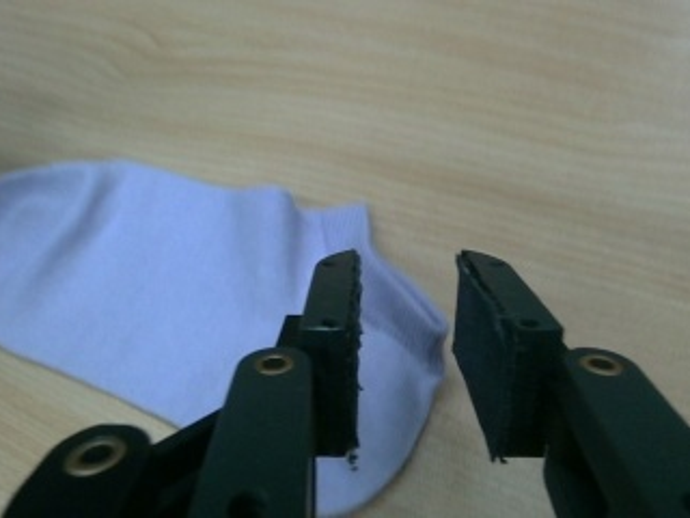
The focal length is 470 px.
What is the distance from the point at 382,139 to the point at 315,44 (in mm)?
74

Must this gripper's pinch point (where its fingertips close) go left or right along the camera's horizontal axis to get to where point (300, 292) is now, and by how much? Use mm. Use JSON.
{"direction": "left", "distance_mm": 29}

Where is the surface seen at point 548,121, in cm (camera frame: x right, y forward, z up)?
(8.2, 18.5, 5.5)

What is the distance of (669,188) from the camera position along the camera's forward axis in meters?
0.161

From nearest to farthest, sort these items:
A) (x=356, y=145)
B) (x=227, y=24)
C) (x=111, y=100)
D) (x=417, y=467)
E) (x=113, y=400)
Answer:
(x=417, y=467) < (x=113, y=400) < (x=356, y=145) < (x=111, y=100) < (x=227, y=24)

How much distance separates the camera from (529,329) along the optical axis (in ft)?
0.234

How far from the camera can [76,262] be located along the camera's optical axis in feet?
0.562

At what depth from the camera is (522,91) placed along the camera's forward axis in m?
0.195

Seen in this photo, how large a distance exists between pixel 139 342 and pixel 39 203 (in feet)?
0.260

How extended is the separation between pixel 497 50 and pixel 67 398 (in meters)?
0.218

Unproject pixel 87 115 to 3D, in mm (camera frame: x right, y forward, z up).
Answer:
(-118, 220, 66)

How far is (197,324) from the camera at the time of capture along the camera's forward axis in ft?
0.504

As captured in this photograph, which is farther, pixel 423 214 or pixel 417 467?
pixel 423 214

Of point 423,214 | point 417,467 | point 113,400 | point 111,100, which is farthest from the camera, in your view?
point 111,100

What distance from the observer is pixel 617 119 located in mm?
181

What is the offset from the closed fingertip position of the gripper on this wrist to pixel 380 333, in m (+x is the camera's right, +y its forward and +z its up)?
(-0.004, 0.028, -0.016)

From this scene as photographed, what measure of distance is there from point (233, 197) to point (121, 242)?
0.142ft

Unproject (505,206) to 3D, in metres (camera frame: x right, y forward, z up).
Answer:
(0.058, 0.166, 0.019)

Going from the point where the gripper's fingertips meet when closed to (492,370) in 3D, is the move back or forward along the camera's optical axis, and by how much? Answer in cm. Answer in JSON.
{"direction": "back", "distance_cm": 3.2}

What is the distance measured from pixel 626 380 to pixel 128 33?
0.914 feet

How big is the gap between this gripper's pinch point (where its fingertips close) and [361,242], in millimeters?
51

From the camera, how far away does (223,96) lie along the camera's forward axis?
0.216 meters

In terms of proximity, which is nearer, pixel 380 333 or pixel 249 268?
pixel 380 333

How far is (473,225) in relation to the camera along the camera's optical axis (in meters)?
0.164

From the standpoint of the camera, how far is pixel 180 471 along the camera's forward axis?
62 mm

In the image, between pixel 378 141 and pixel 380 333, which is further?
pixel 378 141

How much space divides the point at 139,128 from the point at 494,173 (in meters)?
0.154
